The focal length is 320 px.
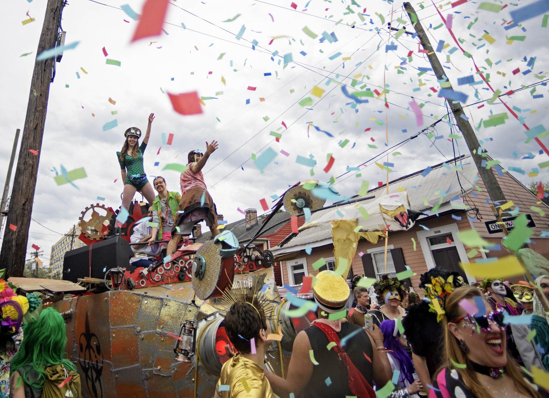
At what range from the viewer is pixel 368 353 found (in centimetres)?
228

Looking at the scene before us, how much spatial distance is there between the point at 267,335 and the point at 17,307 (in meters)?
1.99

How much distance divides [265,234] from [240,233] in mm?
3464

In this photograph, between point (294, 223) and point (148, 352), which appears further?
point (294, 223)

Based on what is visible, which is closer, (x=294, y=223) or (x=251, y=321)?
(x=251, y=321)

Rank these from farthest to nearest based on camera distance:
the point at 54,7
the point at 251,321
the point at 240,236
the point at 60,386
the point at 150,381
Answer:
the point at 240,236 → the point at 54,7 → the point at 150,381 → the point at 60,386 → the point at 251,321

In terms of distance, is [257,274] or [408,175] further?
[408,175]

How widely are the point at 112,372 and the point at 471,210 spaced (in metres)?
9.49

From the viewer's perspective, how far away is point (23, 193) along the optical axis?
459 cm

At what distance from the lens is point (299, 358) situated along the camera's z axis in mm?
2112

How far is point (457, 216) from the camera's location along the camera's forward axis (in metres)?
9.28

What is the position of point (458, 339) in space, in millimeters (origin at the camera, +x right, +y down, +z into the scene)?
(975, 747, 1673)

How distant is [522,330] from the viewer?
274cm

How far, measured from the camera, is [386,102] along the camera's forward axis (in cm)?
349

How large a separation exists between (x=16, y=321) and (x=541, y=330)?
163 inches

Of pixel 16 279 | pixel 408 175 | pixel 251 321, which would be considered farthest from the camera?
pixel 408 175

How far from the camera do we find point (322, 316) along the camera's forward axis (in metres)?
2.42

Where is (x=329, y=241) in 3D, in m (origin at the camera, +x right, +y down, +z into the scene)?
(2.03, 1.55, 11.59)

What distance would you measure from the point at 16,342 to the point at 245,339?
187 centimetres

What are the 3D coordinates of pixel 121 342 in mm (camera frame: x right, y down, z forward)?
(-1596, 1501, 3327)

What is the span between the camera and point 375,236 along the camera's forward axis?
712 centimetres

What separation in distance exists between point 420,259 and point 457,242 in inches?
49.6

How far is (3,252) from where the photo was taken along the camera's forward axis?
439 cm
